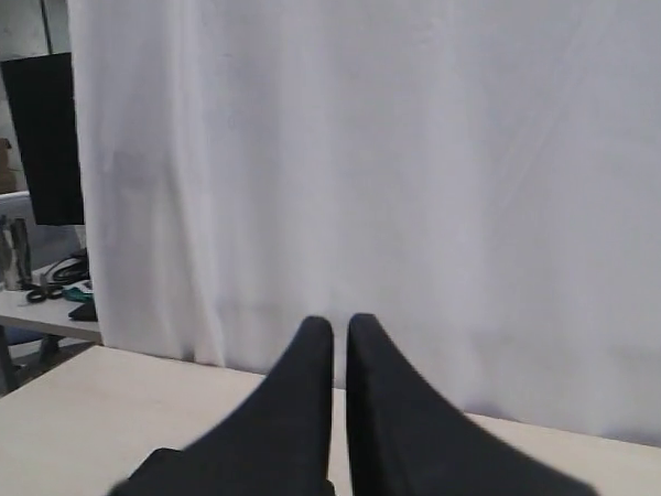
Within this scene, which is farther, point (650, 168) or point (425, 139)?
point (425, 139)

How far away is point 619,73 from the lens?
0.588 m

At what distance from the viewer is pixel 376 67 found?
68.2 cm

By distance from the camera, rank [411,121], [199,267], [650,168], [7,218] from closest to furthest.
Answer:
[650,168] < [411,121] < [199,267] < [7,218]

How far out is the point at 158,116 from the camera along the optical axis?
823 millimetres

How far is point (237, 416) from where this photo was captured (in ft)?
0.251

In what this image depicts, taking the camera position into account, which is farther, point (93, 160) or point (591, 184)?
point (93, 160)

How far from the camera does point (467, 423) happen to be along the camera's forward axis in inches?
2.88

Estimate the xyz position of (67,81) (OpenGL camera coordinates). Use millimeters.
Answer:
(-601, 382, -1230)

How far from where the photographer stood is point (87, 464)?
2.285ft

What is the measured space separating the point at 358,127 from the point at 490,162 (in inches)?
6.88

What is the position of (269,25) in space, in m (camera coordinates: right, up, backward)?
(-0.082, 0.297, -0.717)

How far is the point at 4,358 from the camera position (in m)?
1.370

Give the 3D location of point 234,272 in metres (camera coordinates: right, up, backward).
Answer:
(-0.153, -0.039, -0.862)

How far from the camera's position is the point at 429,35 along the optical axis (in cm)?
64.7

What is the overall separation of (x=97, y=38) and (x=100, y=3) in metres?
0.050

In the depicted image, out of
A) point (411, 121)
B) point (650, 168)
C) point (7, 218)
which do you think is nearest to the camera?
point (650, 168)

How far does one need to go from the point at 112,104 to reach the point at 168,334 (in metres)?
0.397

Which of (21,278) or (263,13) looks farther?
(21,278)

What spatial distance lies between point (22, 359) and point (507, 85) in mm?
1474

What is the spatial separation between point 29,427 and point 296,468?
86.6 cm

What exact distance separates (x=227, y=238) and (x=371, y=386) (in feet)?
2.562

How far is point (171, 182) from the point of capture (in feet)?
2.788
